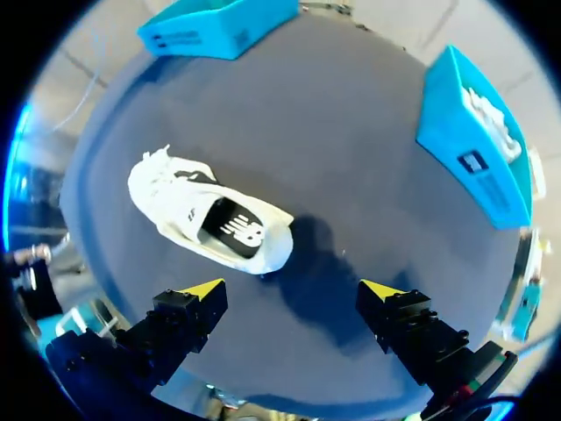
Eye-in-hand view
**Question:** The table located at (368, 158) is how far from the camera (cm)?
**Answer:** approximately 27.0 centimeters

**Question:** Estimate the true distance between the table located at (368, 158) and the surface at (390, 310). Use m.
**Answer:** approximately 0.256 meters

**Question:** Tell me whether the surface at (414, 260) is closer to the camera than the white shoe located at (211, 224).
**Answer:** no

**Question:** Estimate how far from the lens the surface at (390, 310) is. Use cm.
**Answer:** approximately 6.8 centimeters

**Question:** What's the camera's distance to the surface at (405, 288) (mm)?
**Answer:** approximately 259 millimeters

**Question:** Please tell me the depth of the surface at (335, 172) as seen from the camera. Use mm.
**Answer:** approximately 268 millimeters

